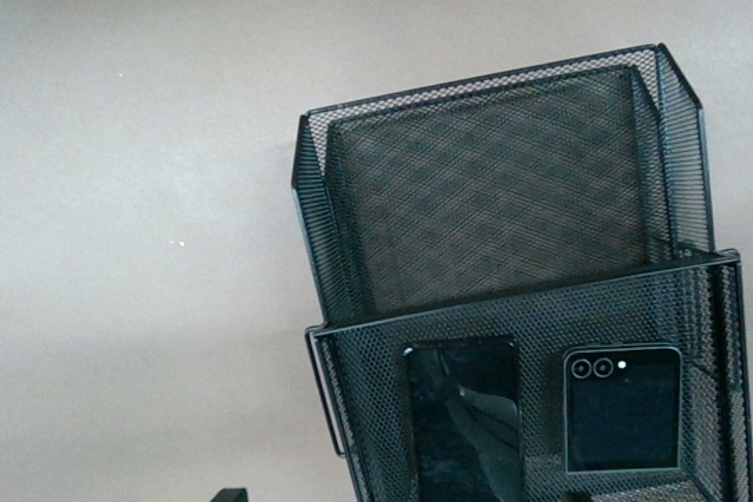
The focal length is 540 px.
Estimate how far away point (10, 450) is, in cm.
50.3
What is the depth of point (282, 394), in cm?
48.3
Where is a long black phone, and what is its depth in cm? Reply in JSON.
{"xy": [463, 447], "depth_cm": 33.8}
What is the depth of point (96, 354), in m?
0.480
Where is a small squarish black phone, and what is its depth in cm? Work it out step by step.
Pixel: (623, 408)
Opposite edges: (565, 409), (680, 409)
Size in the image = 680 - 565 = 115 px
Real size ~ 7.0 cm
Distance from the camera = focal length * real size / size in the image = 540 * 7.0 / 115 = 32.9 cm
